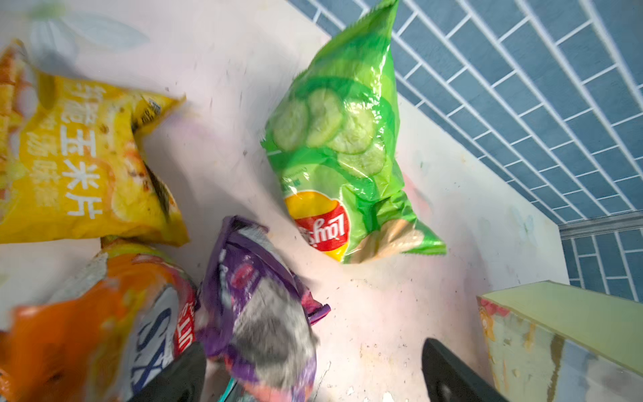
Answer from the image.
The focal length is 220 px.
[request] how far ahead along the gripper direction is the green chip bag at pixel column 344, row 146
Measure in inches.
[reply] Around 4.0 inches forward.
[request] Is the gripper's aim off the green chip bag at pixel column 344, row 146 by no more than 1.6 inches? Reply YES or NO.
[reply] NO
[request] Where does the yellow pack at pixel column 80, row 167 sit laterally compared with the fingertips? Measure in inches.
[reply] Roughly 5.5 inches to the left.
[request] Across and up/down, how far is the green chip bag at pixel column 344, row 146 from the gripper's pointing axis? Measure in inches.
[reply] The alignment correction needed for the green chip bag at pixel column 344, row 146 in the gripper frame is 0.8 inches to the right and 2.2 inches up.
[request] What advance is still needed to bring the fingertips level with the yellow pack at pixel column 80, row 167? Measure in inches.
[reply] The yellow pack at pixel column 80, row 167 is 2.7 inches ahead.
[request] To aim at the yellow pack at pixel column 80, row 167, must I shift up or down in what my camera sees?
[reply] It has to go up to point at the yellow pack at pixel column 80, row 167.
